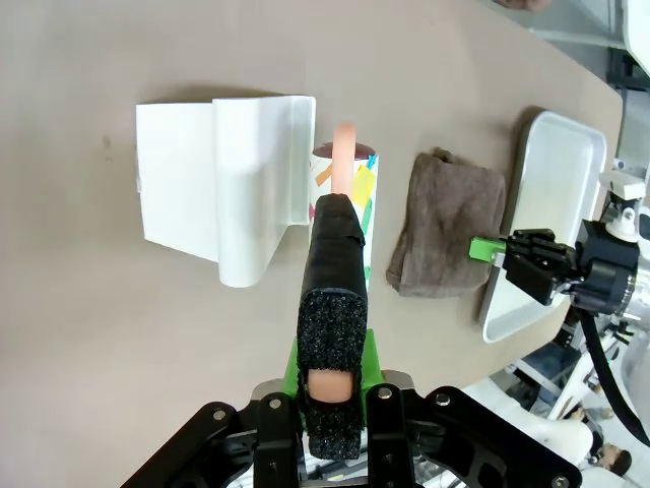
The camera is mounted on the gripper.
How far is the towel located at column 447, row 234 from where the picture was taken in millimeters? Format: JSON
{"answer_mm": 375}
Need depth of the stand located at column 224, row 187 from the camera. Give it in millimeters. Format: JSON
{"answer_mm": 187}
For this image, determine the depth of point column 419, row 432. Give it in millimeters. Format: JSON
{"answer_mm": 101}
